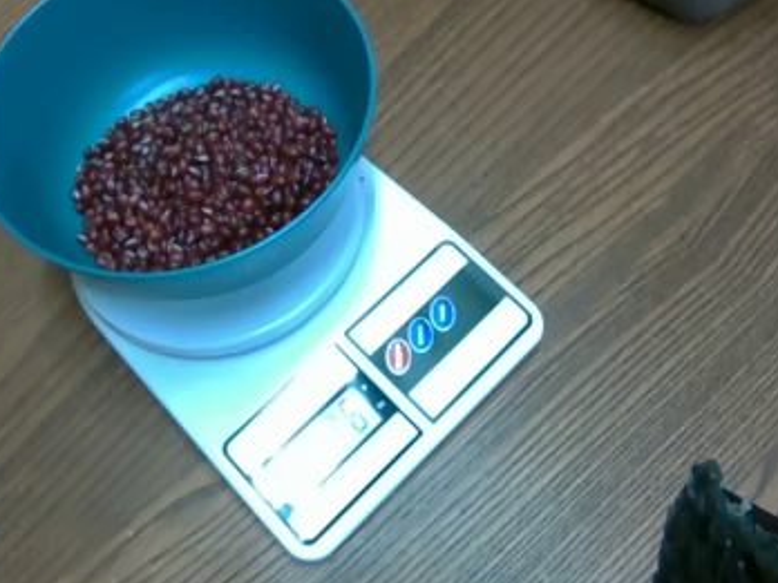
**Question:** The white scale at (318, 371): still ahead of the fingertips after they advance 10 centimeters in the direction they face? True or false?
**Answer:** true

**Question:** Question for the scene: gripper goes 56 centimeters ahead in its facing direction — is the blue bowl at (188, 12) still beyond it? True or false?
**Answer:** false

**Question:** What's the horizontal offset of the blue bowl from the tool tip in this view?
**Answer:** 6.9 centimeters to the left

**Question:** To point my fingers straight at the blue bowl, up or down in my image?
**Answer:** up

